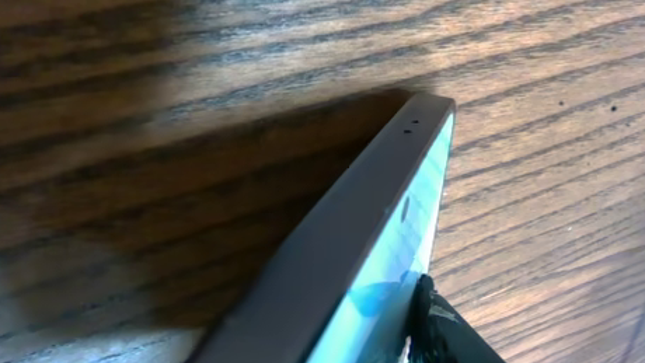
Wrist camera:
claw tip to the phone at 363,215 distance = 4 cm
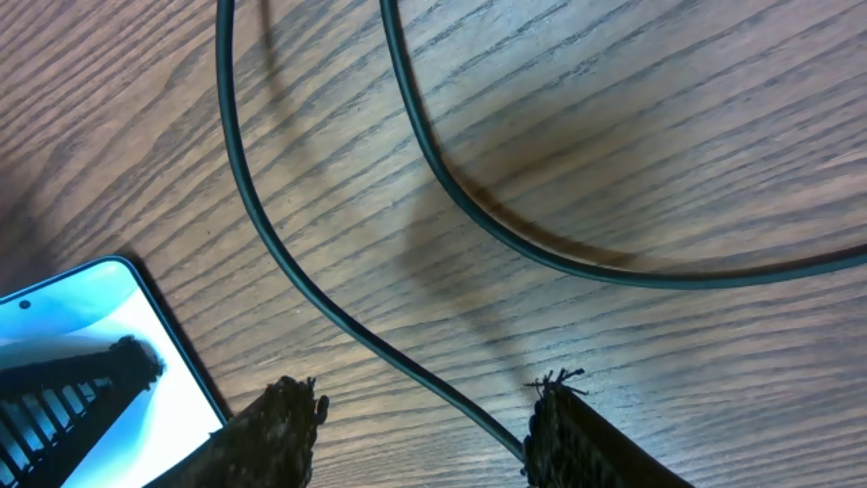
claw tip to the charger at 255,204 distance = 8 cm
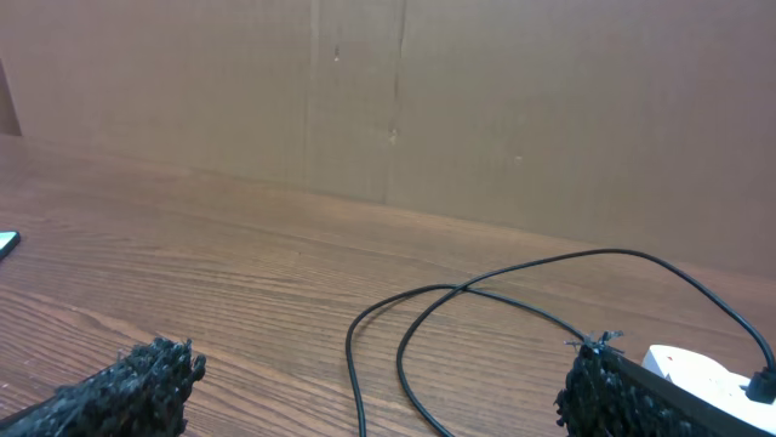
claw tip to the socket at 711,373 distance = 37 cm
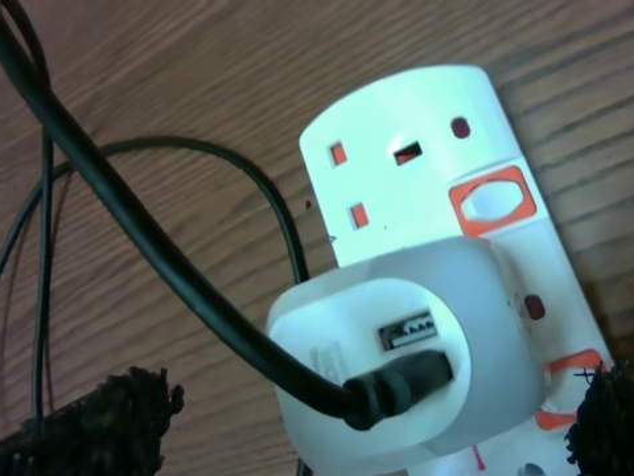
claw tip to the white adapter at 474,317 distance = 3 cm
